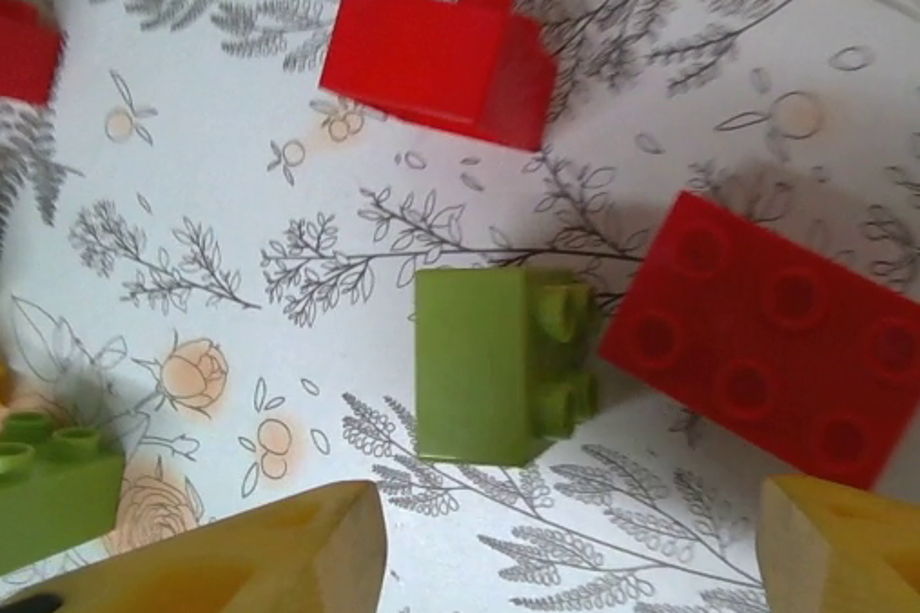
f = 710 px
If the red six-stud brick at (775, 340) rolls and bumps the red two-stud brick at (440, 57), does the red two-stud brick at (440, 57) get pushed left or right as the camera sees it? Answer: left
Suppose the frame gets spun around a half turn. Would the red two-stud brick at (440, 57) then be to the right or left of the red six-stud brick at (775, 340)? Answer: right
